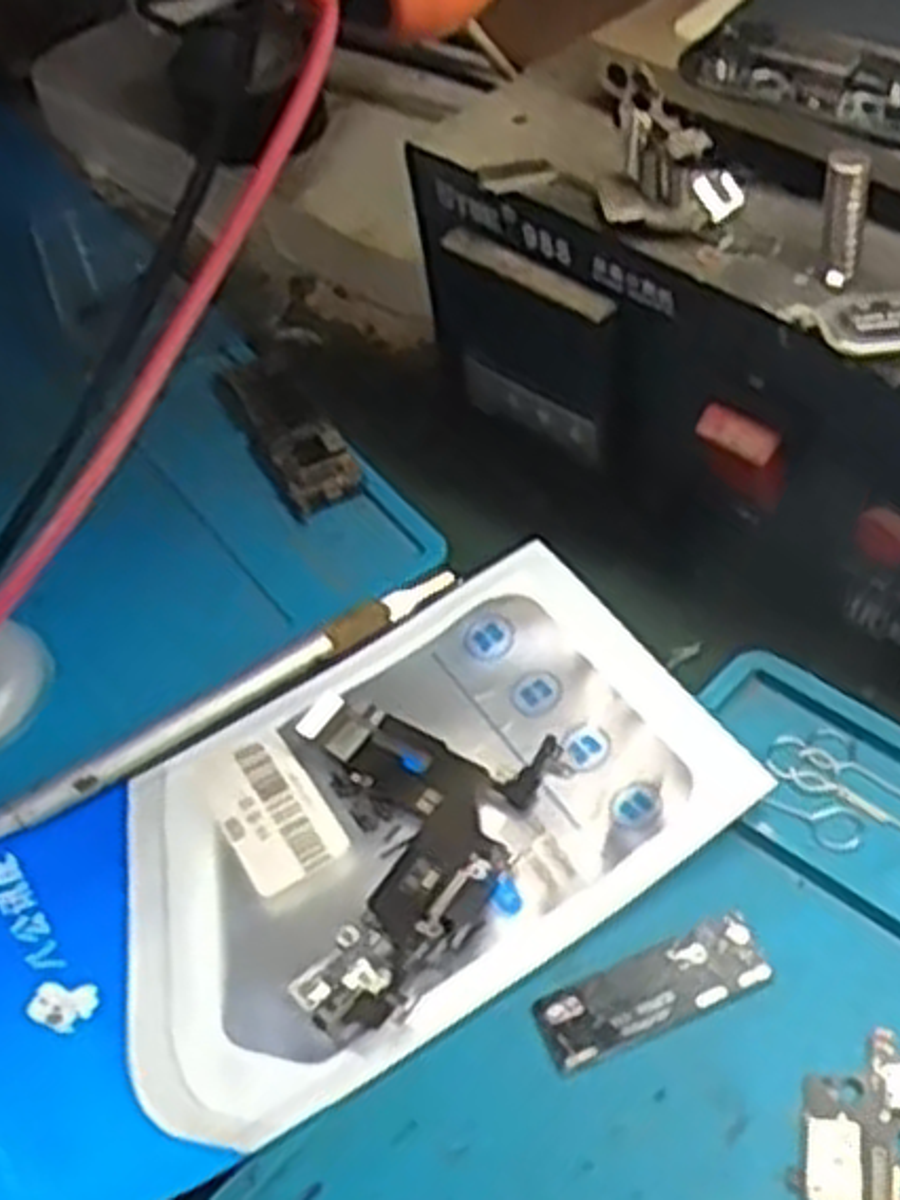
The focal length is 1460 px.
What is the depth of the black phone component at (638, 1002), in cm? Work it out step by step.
Edges: (545, 1043), (758, 941)
Actual size ≈ 4.4 cm
Size in the image = √((758 − 545)² + (1043 − 941)²) = 236 px
Distance = focal length × actual size ÷ size in the image = 1460 × 4.4 ÷ 236 = 27.2 cm
